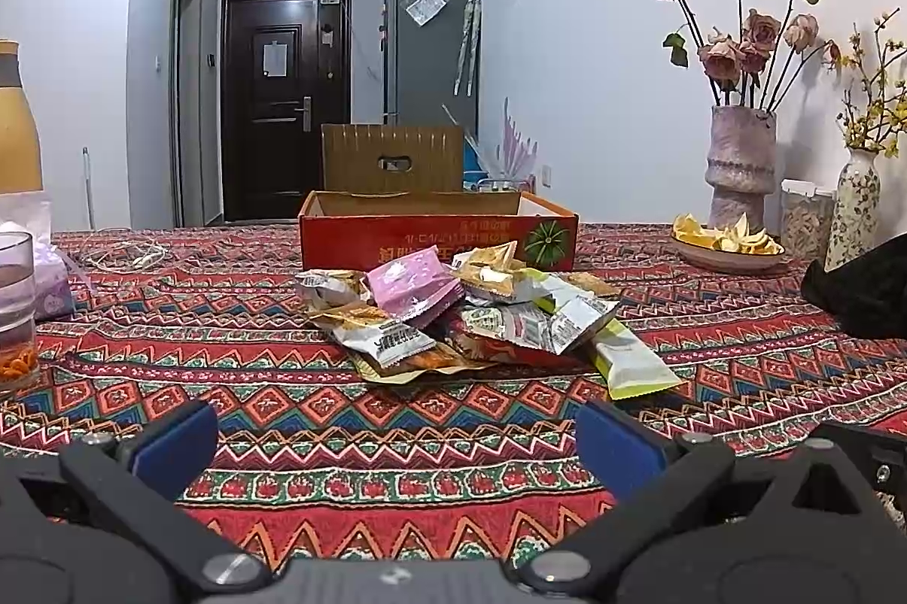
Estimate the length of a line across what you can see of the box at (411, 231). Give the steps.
Actual size ≈ 32.6 cm
Edges: (300, 231), (576, 232)
Size in pixels = sqrt((576 - 300)^2 + (232 - 231)^2) = 276 px
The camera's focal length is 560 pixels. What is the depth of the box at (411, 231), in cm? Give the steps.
Depth = focal length * actual size / size in pixels = 560 * 32.6 / 276 = 66.1 cm
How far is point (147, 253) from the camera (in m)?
0.737
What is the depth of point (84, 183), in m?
2.722
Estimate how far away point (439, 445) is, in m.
0.306
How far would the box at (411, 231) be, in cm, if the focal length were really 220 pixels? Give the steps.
Depth = focal length * actual size / size in pixels = 220 * 32.6 / 276 = 26.0 cm
